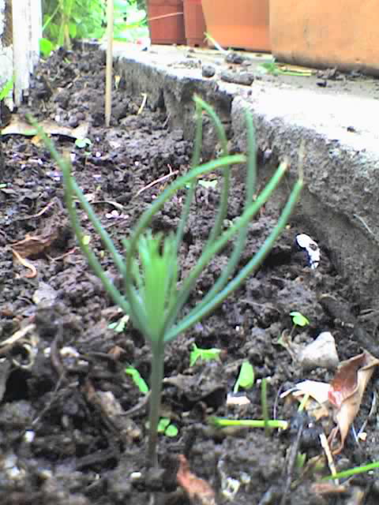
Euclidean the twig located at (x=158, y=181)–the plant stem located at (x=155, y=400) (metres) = 0.16
